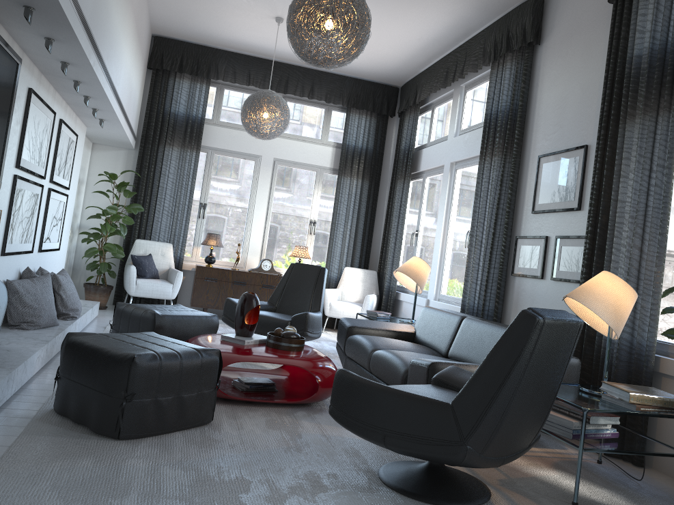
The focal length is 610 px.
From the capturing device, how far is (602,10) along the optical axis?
4.24m

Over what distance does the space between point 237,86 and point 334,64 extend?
4397 millimetres

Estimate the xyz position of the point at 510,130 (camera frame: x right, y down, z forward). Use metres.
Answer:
(1.47, -1.04, 5.10)

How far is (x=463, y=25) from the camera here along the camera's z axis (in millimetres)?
5772

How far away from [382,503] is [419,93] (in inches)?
222

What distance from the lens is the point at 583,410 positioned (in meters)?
2.60

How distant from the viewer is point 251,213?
7700mm

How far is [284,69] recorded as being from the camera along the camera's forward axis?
24.9 feet

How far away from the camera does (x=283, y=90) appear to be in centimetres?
760

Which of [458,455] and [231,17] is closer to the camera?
[458,455]

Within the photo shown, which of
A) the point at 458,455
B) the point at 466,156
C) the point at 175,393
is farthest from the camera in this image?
the point at 466,156

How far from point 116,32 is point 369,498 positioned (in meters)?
3.80

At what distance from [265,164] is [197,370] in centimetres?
512

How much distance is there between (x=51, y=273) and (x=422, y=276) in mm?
3163

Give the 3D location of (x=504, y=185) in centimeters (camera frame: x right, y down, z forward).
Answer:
(141, -56, 509)

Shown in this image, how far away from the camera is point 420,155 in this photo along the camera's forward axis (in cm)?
728

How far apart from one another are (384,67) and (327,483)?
5868 mm

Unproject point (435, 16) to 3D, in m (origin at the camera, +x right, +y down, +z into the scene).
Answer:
(0.93, -2.24, 5.64)

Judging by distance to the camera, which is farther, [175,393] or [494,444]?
[175,393]

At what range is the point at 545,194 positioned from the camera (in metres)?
4.62

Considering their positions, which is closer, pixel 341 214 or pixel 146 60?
pixel 146 60

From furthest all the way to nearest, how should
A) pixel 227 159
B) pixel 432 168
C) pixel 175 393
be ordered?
1. pixel 227 159
2. pixel 432 168
3. pixel 175 393

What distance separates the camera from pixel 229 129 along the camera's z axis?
760cm
